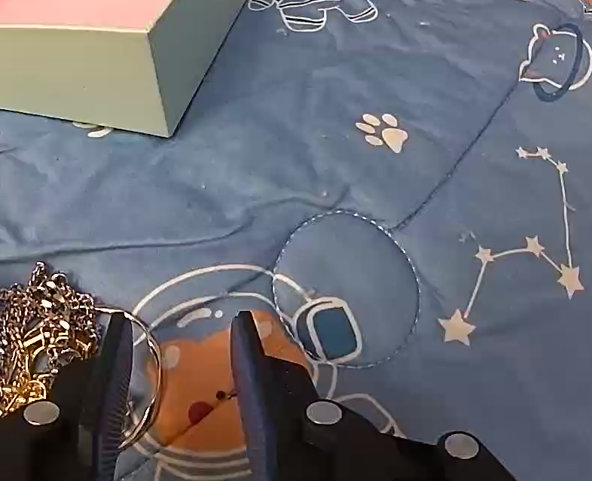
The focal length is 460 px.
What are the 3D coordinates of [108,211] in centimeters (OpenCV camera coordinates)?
(-6.5, -1.0, 15.2)

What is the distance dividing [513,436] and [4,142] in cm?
22.2

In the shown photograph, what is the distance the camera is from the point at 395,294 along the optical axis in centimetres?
15.1

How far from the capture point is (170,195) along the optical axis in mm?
158

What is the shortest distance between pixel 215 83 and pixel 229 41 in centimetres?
3.3

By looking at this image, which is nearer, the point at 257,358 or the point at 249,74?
the point at 257,358

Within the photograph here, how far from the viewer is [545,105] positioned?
19.7cm

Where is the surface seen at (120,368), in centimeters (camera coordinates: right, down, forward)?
(-3.7, 2.9, 9.5)

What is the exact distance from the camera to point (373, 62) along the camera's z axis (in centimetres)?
20.4

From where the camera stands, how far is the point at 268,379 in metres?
0.09

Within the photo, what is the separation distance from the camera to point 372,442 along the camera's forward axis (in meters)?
0.07

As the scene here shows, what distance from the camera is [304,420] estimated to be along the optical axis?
79mm

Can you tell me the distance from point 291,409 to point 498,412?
0.09 m

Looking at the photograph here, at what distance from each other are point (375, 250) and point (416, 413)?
0.06 m

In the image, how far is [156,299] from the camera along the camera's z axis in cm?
13.9

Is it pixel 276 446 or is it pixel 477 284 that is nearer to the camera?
pixel 276 446

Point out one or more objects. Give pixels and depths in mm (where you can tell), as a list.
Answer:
- blue space-bear quilt [482, 96]: 199 mm
- thin silver bangle [154, 375]

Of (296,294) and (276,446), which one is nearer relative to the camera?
(276,446)
